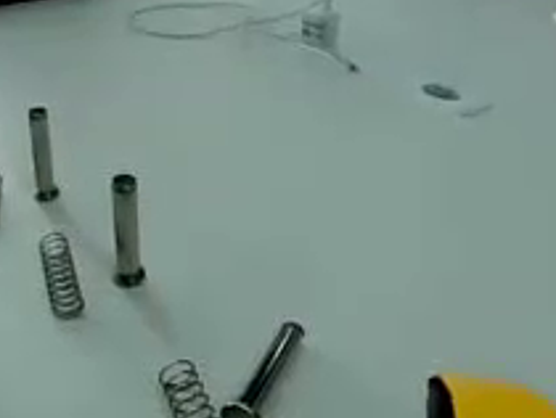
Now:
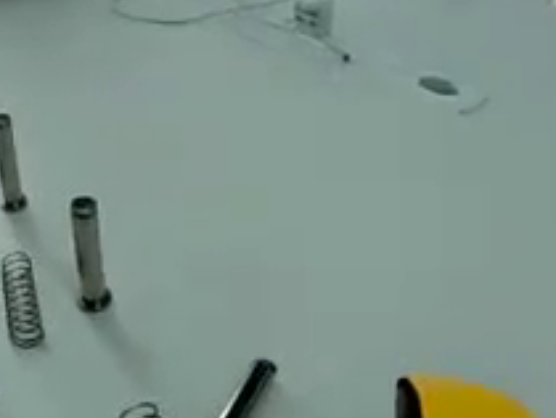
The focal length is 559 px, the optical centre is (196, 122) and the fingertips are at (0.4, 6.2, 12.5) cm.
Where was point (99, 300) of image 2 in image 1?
[133, 275]
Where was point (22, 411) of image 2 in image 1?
[61, 377]
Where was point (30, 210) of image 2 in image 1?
[62, 200]
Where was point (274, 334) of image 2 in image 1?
[300, 308]
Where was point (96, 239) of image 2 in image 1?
[134, 217]
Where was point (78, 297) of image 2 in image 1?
[114, 273]
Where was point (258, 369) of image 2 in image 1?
[287, 330]
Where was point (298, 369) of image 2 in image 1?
[324, 338]
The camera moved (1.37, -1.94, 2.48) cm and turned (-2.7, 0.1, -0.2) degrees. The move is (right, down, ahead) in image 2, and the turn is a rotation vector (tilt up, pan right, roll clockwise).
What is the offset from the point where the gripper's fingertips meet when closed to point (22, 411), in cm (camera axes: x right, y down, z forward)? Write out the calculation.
In image 1: (61, 377)
Lens distortion: too large to triangulate
Depth by eye: about 19.4 cm
Right of the camera: about -6.9 cm
Down from the camera: about 11.5 cm
From the fingertips = (right, down, depth) - fingertips = (-6.9, 11.5, 19.4) - (0.4, 6.2, 12.5) = (-7.3, 5.3, 6.9) cm
Between the fingers? no
